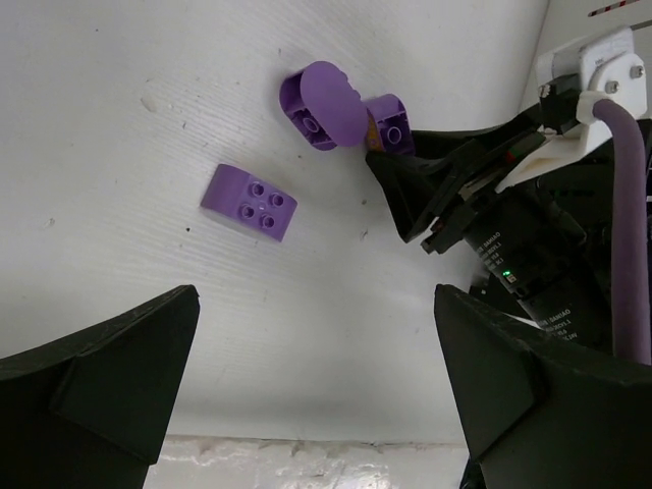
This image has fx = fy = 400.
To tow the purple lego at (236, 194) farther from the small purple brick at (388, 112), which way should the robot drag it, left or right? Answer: left
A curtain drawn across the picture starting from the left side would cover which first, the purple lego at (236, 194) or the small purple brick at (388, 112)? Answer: the purple lego
